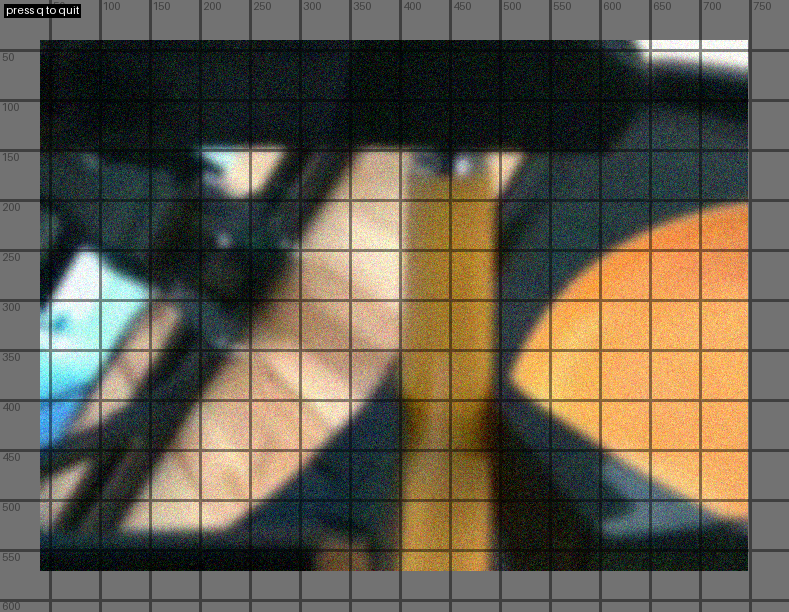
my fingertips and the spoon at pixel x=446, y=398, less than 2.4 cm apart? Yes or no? yes
